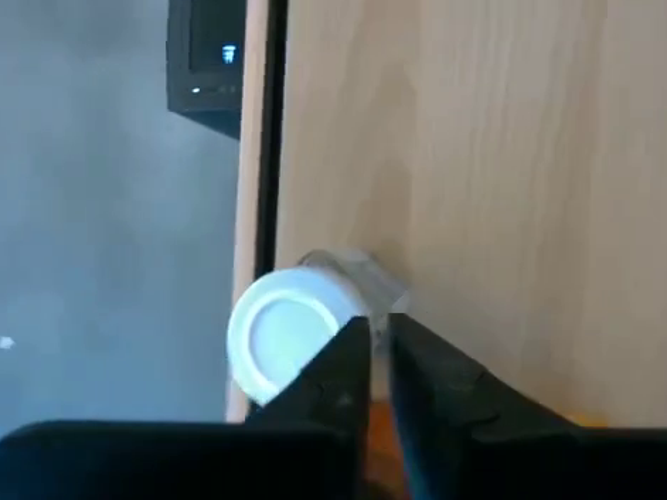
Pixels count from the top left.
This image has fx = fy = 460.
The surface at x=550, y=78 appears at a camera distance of 0.215 m.
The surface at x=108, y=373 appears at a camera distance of 1.286 m.
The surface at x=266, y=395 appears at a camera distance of 0.138 m.
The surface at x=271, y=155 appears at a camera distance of 0.269 m.
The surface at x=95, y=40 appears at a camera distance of 1.290 m.
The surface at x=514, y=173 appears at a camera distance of 0.220 m.
